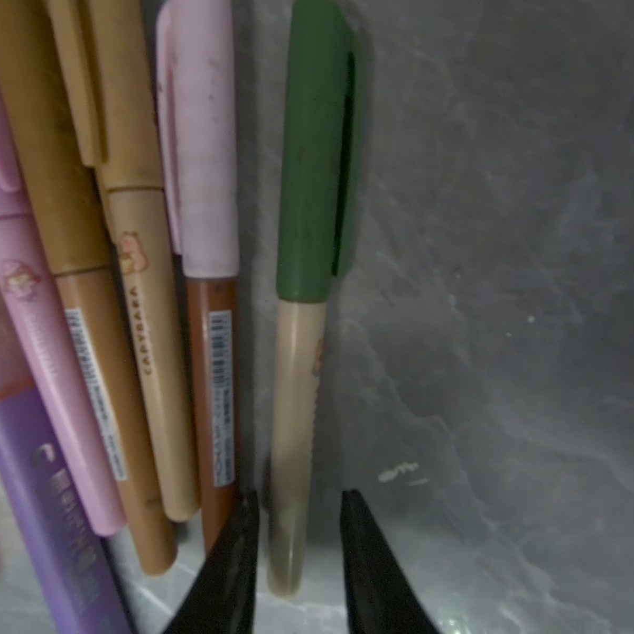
If this photo were turned upside down, would the smooth tan pen at (18, 27) show up to the left or right of the green pen at (324, 104)? Format: JSON
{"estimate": "right"}

If the smooth tan pen at (18, 27) were moved to the other side of the green pen at (324, 104), which way would it travel in the picture, left or right? Format: JSON
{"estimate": "right"}

